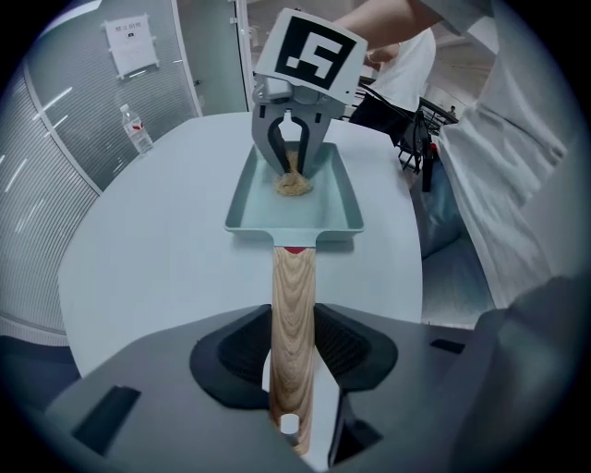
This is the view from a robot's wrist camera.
- Tell me how far into the scene the handle at <293, 304> sits, measured from the camera.
- about 4.0 inches
- Tell me how far into the scene the spot at pixel <184, 309> sits, measured from the camera.
- about 5.2 inches
- Tell me how far into the scene the spot at pixel <415, 226> sits, measured from the camera.
- about 7.7 inches
- Tell me how far into the scene the spot at pixel <385, 200> sits, measured from the camera.
- about 8.7 inches
- Tell me how far into the scene the scrubber at <293, 182> sits, measured from the camera.
- about 7.9 inches
- Tell me how far into the scene the spot at pixel <258, 356> sits, measured from the camera.
- about 2.8 inches
- Is it the case that the spot at pixel <198, 179> lies farther from the camera than the spot at pixel <349, 181>? Reply YES or NO.
- YES
